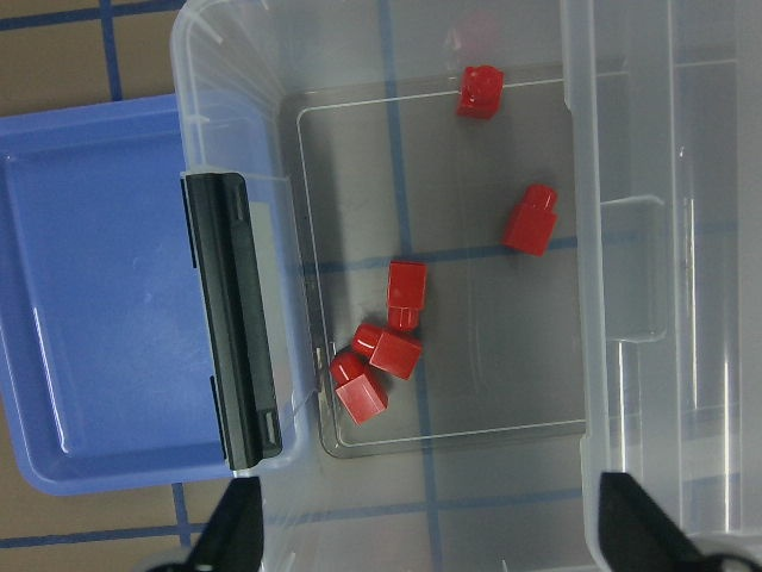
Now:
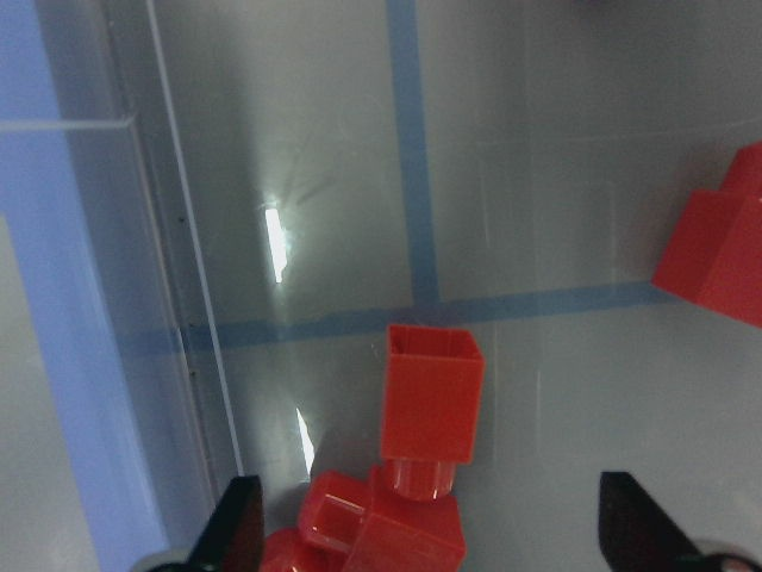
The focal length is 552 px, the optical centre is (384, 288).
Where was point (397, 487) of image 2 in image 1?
[393, 324]
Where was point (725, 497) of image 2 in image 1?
[548, 347]
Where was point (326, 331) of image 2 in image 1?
[364, 266]
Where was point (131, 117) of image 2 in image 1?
[288, 177]
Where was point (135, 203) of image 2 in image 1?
[288, 210]
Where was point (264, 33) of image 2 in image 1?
[342, 145]
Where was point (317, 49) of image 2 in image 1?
[362, 151]
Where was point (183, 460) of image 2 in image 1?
[301, 322]
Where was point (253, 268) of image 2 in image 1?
[334, 238]
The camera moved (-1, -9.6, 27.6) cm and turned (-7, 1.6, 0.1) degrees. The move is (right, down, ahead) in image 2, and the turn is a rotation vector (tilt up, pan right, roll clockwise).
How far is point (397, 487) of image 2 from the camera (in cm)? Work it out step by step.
In image 1: (393, 324)
Lens distortion: small
Corrected for the turn = (393, 324) rotated by (7, -1.6, -0.1) degrees = (378, 256)
Disparity in y = 256 - 487 = -231 px
Pixels from centre = 256 - 288 = -32 px
Depth = (focal length × move down - pixels from centre × move ahead) / disparity = (552 × (-9.6) - (-32) × 27.6) / (-231) = (-5299.2 - (-883.2)) / (-231) = -4416 / (-231) = 19.1 cm
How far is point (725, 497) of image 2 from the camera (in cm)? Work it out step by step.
In image 1: (548, 347)
Lens distortion: small
Corrected for the turn = (548, 347) rotated by (7, -1.6, -0.1) degrees = (531, 279)
Disparity in y = 279 - 497 = -218 px
Pixels from centre = 279 - 288 = -9 px
Depth = (focal length × move down - pixels from centre × move ahead) / disparity = (552 × (-9.6) - (-9) × 27.6) / (-218) = (-5299.2 - (-248.4)) / (-218) = -5050.8 / (-218) = 23.2 cm
